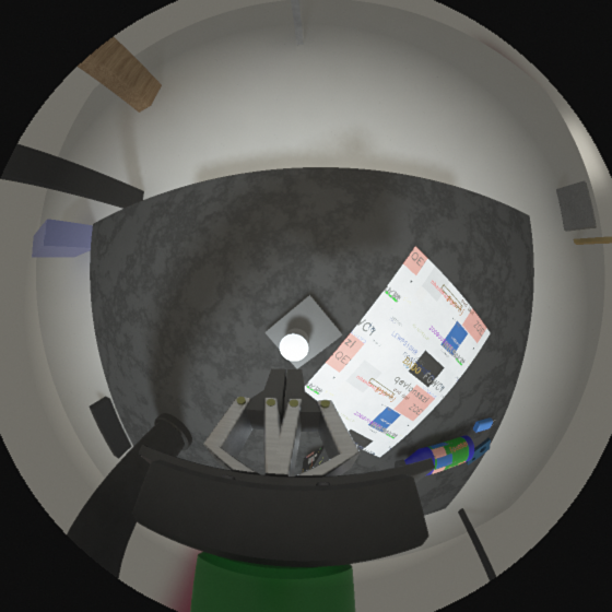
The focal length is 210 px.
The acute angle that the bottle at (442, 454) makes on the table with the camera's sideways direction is 2 degrees.
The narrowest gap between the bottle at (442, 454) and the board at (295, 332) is 25.8 centimeters.
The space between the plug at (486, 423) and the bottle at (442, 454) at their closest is 2.7 centimeters.
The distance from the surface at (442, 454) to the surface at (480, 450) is 20.6 centimeters.
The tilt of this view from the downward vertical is 8 degrees.
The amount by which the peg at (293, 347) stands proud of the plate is 2.7 centimeters.
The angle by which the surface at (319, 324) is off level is 0 degrees.
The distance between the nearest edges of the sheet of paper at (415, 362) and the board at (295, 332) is 0.9 centimeters.
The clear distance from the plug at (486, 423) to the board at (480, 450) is 5.9 centimeters.
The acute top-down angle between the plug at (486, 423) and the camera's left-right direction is 5 degrees.
